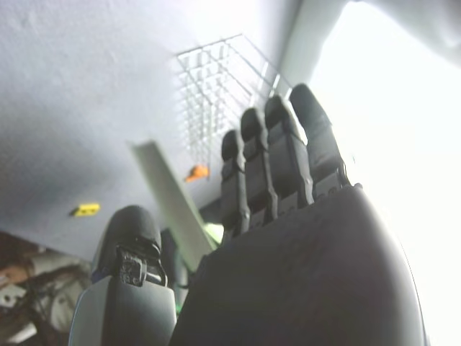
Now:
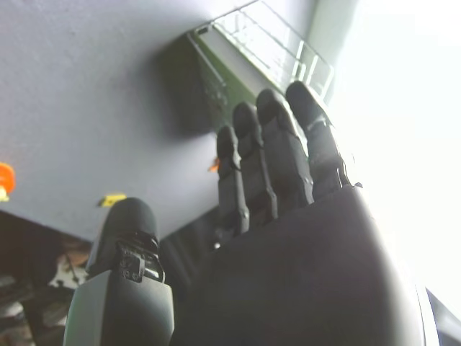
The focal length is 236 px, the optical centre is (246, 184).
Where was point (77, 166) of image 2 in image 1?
[53, 176]
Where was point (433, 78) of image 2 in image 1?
[386, 112]
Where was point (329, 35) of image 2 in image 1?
[301, 66]
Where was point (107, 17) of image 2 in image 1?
[100, 43]
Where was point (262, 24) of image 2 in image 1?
[242, 54]
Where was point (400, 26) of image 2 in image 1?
[360, 66]
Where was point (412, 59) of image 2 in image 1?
[369, 95]
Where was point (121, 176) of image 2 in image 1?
[96, 186]
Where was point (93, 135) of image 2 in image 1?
[73, 147]
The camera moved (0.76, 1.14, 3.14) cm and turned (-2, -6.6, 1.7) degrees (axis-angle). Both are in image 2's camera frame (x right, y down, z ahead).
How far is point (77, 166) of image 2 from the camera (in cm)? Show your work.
Match in image 1: (53, 176)
Lens distortion: small
Corrected for the turn = (53, 176) rotated by (2, 6.6, -1.7) degrees = (94, 174)
Shift in x = 94 - 77 = 17 px
Pixels from centre = 94 - 246 = -152 px
Depth = (focal length · move right - pixels from centre · move ahead) / shift = (236 · 0.76 - (-152) · 3.14) / 17 = (179.36 - (-477.28)) / 17 = 656.64 / 17 = 38.6 cm
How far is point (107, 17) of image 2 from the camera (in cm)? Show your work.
Match in image 1: (100, 43)
Lens distortion: small
Corrected for the turn = (100, 43) rotated by (2, 6.6, -1.7) degrees = (129, 45)
Shift in y = 45 - 17 = 28 px
Pixels from centre = 45 - 184 = -139 px
Depth = (focal length · move down - pixels from centre · move ahead) / shift = (236 · 1.14 - (-139) · 3.14) / 28 = (269.04 - (-436.46)) / 28 = 705.5 / 28 = 25.2 cm
